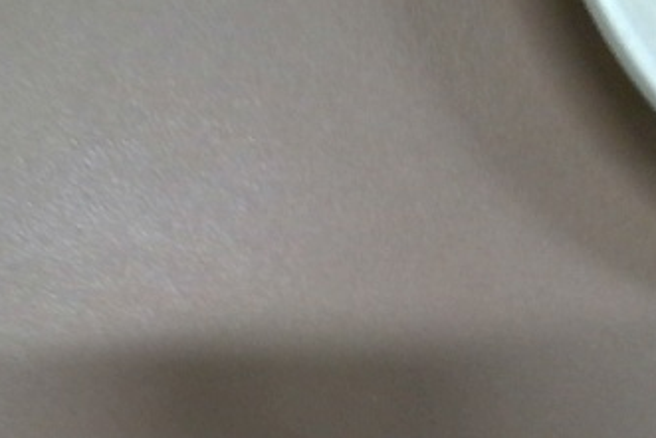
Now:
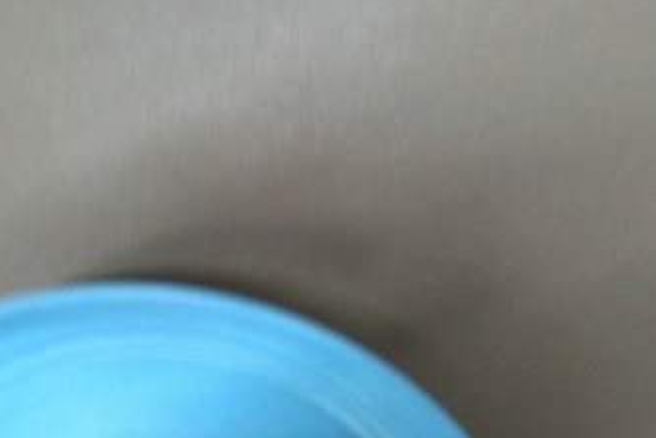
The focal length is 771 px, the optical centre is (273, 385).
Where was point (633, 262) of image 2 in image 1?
out of view
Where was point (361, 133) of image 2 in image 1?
out of view
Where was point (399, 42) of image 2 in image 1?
out of view
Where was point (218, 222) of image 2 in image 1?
out of view
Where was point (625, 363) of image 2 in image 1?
out of view
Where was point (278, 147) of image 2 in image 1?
out of view
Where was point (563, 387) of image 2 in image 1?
out of view
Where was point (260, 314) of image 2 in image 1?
out of view
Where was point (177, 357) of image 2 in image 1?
out of view
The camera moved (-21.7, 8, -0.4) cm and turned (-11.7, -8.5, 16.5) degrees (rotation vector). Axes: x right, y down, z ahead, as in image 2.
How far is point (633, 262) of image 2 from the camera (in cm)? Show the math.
In image 1: out of view, so can't triangulate
Depth by eye ~ 18.7 cm
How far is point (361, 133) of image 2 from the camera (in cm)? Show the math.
In image 1: out of view, so can't triangulate
Depth by eye ~ 17.9 cm
